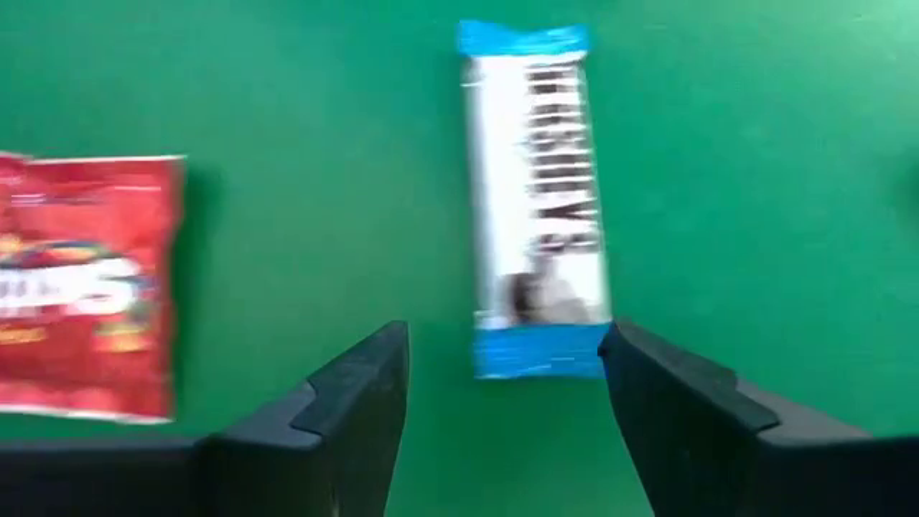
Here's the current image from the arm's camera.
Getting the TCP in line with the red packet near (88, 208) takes 11.4 centimetres to the left and 2.4 centimetres up.
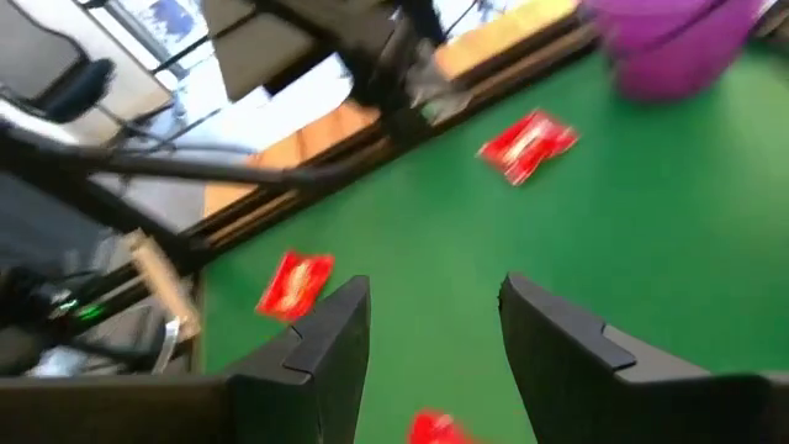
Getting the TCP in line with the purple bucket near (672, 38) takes 21.7 centimetres to the right and 8.3 centimetres up.
